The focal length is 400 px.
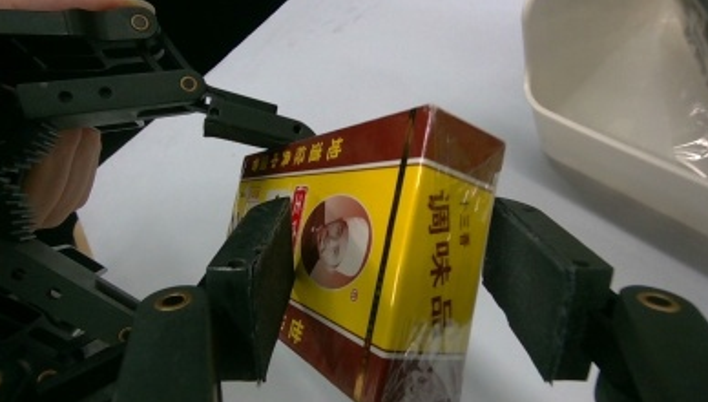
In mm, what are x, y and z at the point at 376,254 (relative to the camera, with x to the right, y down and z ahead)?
(5, 11, 80)

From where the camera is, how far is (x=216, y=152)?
1.220ft

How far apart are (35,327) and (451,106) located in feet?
0.844

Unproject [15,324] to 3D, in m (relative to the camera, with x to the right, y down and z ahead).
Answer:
(-0.094, 0.034, 0.110)

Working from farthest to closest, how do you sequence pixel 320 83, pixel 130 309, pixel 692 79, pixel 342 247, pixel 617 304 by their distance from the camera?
pixel 320 83 > pixel 692 79 > pixel 130 309 > pixel 342 247 > pixel 617 304

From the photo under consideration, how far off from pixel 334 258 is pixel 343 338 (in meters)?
0.018

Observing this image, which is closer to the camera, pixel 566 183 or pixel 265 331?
pixel 265 331

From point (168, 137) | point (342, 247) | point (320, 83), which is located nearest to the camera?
point (342, 247)

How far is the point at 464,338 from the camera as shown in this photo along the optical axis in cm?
8.3

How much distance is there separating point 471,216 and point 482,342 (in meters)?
0.140

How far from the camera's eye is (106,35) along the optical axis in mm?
116

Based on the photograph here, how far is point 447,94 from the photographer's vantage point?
29.2cm

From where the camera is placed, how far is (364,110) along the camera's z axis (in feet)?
1.051

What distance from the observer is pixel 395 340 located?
0.243 feet

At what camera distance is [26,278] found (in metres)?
0.108

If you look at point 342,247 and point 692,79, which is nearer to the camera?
point 342,247

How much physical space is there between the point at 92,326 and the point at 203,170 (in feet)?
0.876

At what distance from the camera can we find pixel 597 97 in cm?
23.6

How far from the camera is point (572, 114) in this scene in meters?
0.237

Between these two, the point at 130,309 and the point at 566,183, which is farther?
the point at 566,183

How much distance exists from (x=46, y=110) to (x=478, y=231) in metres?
0.120

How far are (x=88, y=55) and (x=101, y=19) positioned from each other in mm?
12

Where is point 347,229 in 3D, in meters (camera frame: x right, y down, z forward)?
(-0.001, 0.006, 0.091)
